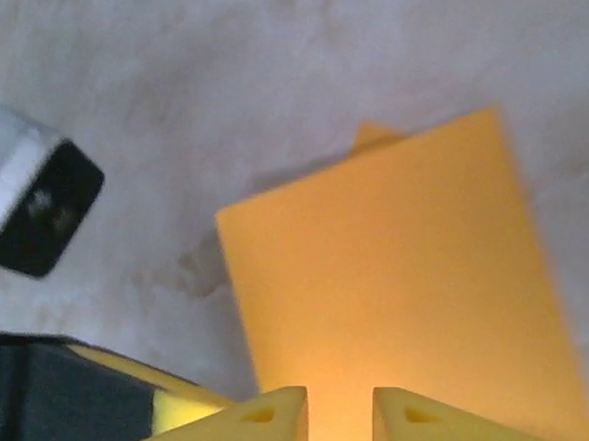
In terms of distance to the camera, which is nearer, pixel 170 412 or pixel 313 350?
pixel 170 412

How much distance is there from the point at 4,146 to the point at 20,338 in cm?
5.6

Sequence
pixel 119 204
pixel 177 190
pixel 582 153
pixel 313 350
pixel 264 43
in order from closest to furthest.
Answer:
pixel 582 153
pixel 313 350
pixel 264 43
pixel 177 190
pixel 119 204

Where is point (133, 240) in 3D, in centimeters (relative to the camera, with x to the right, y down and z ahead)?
(-7.7, 0.9, 27.0)

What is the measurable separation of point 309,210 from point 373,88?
1.83 inches

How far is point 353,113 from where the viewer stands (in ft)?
0.612

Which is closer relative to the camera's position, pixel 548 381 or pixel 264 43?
pixel 548 381

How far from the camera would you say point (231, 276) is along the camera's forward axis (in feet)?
0.672

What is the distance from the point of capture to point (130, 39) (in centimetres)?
28.3

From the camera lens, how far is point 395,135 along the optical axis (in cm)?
17.5

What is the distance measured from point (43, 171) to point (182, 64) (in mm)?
105

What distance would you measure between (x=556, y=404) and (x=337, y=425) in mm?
67

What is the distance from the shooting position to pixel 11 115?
16.9 cm

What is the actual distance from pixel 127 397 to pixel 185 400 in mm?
14

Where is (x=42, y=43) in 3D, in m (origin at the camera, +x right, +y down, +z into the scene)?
(-0.158, -0.112, 0.350)

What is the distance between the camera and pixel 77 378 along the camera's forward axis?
0.469 feet

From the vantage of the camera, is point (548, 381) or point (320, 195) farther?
point (320, 195)

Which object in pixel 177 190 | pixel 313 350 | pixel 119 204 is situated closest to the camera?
pixel 313 350

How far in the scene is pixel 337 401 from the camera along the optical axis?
0.566 ft

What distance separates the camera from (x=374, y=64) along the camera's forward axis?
0.598 feet

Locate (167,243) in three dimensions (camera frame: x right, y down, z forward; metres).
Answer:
(-0.057, 0.010, 0.251)

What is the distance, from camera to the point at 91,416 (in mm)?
140

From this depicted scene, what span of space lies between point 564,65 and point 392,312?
0.086 metres
